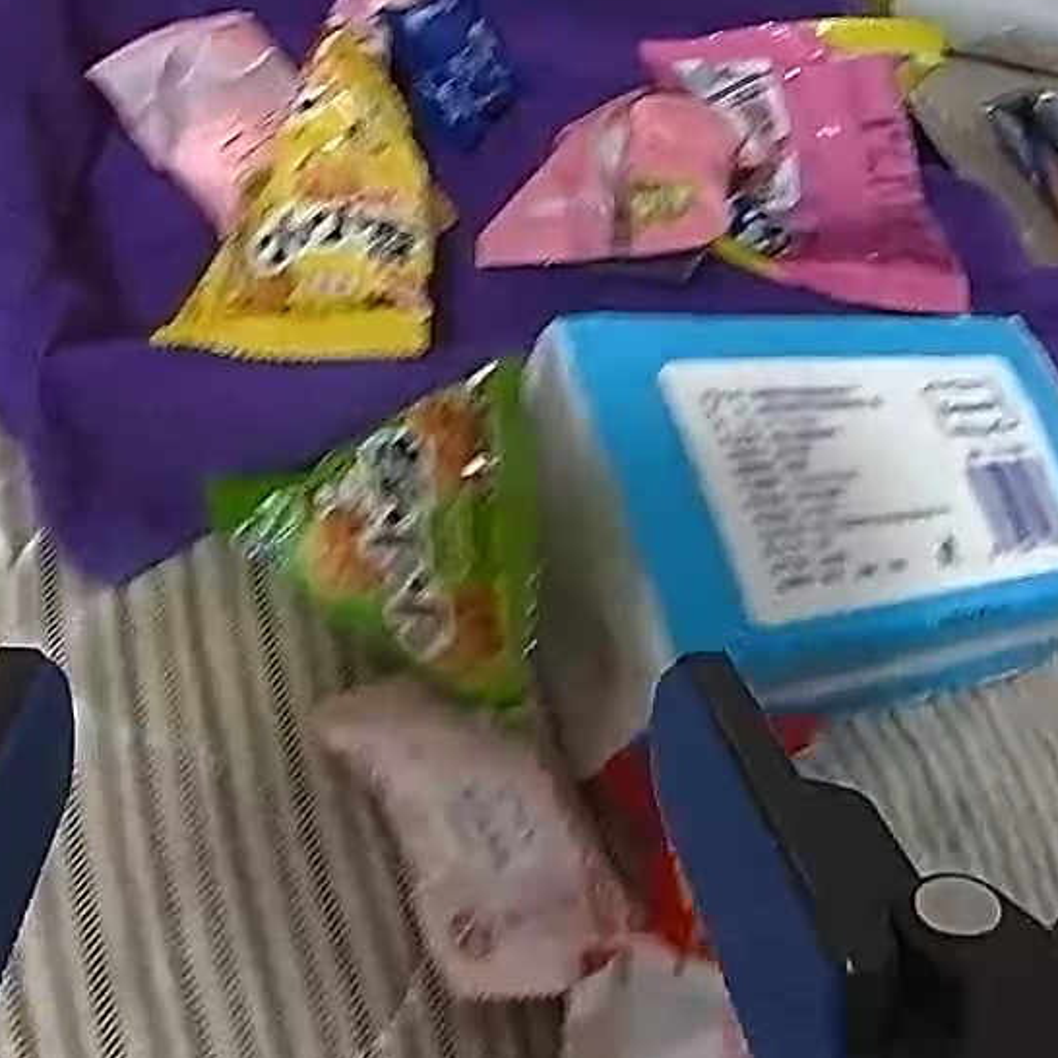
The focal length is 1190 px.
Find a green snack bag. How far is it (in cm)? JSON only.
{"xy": [413, 535], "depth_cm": 23.5}
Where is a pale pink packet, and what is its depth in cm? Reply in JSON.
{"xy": [190, 90], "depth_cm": 33.4}
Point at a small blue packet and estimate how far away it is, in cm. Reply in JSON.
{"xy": [448, 39], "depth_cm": 36.1}
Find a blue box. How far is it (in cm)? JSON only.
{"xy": [867, 487], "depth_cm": 24.9}
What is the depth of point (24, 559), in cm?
25.7
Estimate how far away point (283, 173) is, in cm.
28.8
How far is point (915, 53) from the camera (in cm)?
35.3
